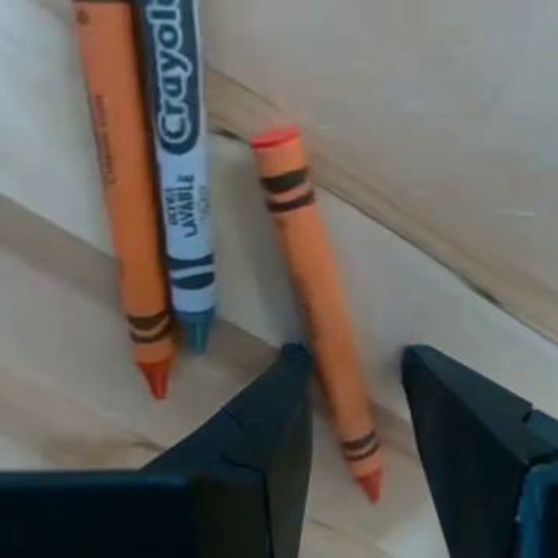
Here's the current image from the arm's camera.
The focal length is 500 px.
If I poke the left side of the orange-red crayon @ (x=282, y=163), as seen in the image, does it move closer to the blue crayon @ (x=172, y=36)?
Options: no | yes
no
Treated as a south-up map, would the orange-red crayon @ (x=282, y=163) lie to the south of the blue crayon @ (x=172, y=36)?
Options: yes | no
no
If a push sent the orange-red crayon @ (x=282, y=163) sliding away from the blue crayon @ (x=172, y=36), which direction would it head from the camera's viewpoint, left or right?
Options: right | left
right
